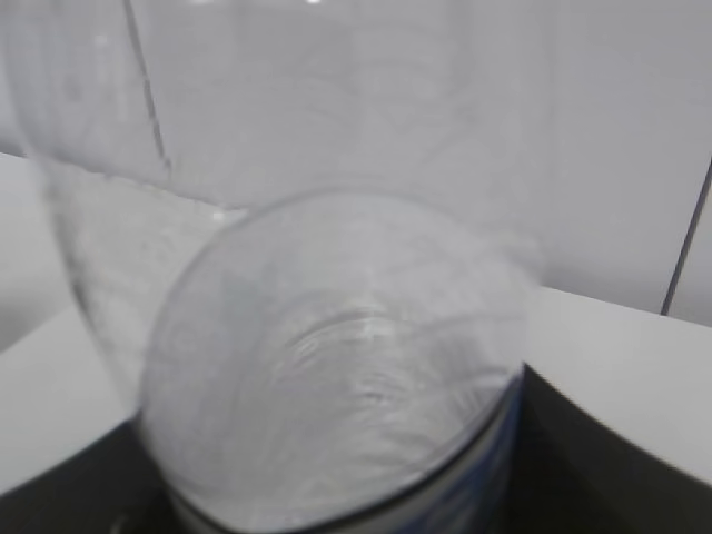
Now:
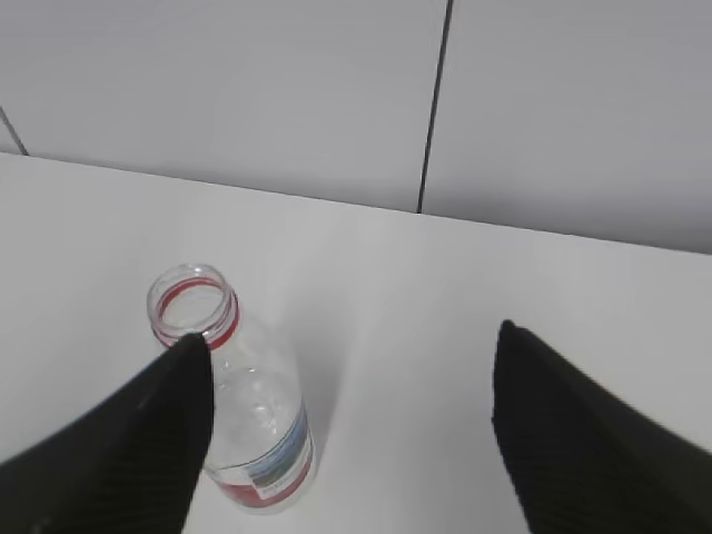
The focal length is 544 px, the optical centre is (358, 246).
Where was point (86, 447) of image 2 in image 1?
on the gripper
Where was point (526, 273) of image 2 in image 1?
out of view
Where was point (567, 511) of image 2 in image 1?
on the gripper
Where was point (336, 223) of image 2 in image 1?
[532, 309]
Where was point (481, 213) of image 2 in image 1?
out of view
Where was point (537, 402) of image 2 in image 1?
on the gripper
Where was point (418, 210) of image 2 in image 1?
[661, 314]
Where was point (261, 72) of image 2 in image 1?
[461, 83]
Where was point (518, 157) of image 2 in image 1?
out of view
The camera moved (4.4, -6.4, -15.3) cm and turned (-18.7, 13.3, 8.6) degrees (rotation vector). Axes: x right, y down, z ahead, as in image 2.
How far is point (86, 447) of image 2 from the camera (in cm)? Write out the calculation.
Match in image 1: it moves with the camera, so can't triangulate
Depth ~ 7.5 cm
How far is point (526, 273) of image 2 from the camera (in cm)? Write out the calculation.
Match in image 1: out of view, so can't triangulate
Depth ~ 47.0 cm
